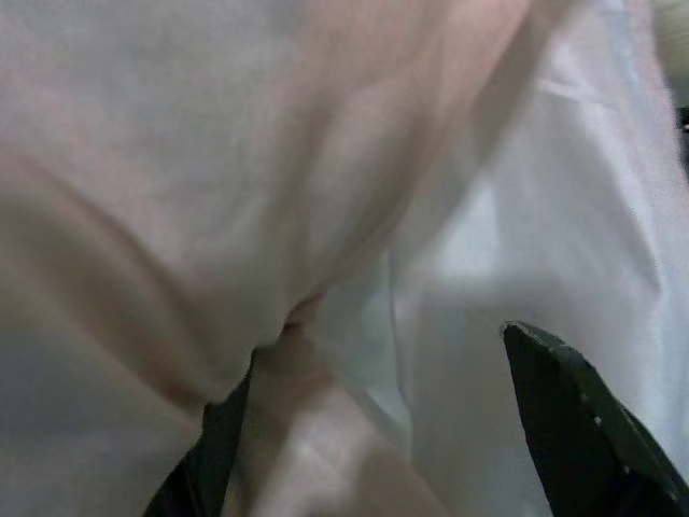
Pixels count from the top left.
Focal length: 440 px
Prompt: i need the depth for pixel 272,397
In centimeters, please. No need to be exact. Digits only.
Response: 10

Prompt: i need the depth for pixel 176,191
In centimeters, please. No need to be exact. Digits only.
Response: 6

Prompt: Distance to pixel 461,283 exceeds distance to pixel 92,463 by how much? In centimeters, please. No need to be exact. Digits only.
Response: 8

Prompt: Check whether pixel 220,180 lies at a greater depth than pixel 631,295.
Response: No

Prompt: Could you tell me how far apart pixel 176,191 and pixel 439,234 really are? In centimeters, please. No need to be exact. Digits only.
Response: 9

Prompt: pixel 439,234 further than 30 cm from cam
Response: No

